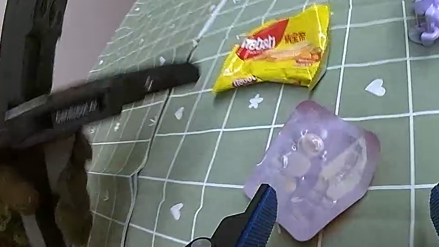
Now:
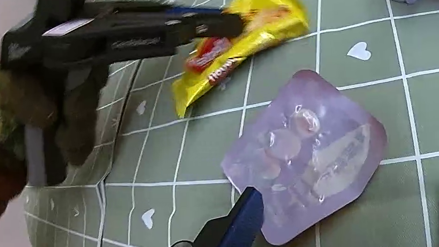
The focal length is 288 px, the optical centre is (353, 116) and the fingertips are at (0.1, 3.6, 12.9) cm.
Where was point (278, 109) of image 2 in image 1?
[288, 136]
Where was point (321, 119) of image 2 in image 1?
[324, 140]
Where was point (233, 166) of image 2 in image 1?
[255, 181]
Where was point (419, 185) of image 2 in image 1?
[410, 211]
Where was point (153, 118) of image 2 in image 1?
[190, 124]
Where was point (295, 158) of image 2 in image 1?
[307, 174]
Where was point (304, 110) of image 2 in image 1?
[309, 134]
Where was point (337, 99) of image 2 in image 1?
[336, 122]
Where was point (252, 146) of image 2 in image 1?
[270, 169]
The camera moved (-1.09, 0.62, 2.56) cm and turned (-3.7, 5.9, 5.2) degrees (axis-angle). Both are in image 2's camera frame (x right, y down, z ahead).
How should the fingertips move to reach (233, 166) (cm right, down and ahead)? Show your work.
Match in image 1: (255, 181)
Lens distortion: too large to triangulate
Depth by eye ≈ 14.7 cm
Right of the camera ≈ -6.6 cm
Down from the camera ≈ 2.8 cm
From the fingertips = (right, down, depth) - fingertips = (-6.6, 2.8, 14.7) - (0.1, 3.6, 12.9) = (-6.7, -0.8, 1.8) cm
Between the fingers? no
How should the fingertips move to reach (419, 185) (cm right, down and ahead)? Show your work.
Match in image 1: (410, 211)
Lens distortion: small
With the camera's turn undone = (410, 211) rotated by (3.7, -5.9, -5.2) degrees = (386, 185)
Disparity in x = 386 - 419 = -33 px
Pixels from centre = 386 - 353 = 33 px
Depth = (focal length · move right - pixels from centre · move ahead) / disparity = (288 · (-1.09) - 33 · 2.56) / (-33) = (-313.92 - 84.48) / (-33) = -398.4 / (-33) = 12.1 cm
Right of the camera ≈ 2.9 cm
Down from the camera ≈ 3.0 cm
From the fingertips = (right, down, depth) - fingertips = (2.9, 3.0, 12.1) - (0.1, 3.6, 12.9) = (2.8, -0.6, -0.8) cm
Between the fingers? maybe
